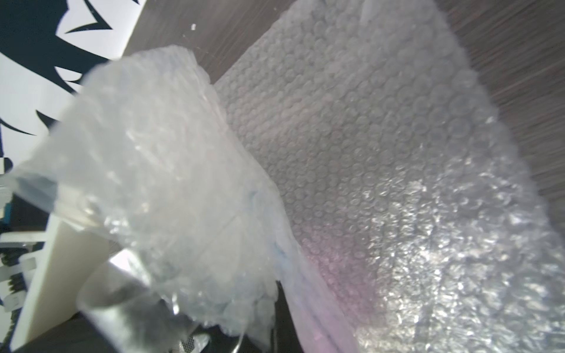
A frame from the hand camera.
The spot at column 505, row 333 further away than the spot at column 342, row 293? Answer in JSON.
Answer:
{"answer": false}
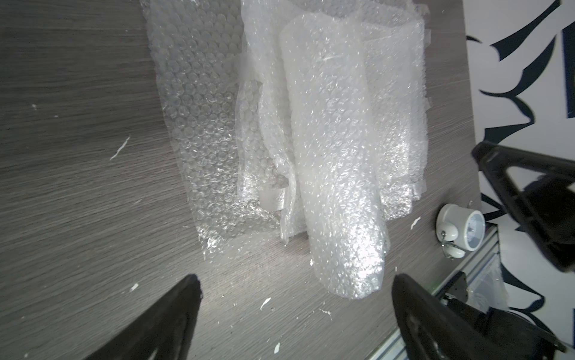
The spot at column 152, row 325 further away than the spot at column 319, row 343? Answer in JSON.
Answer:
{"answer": false}
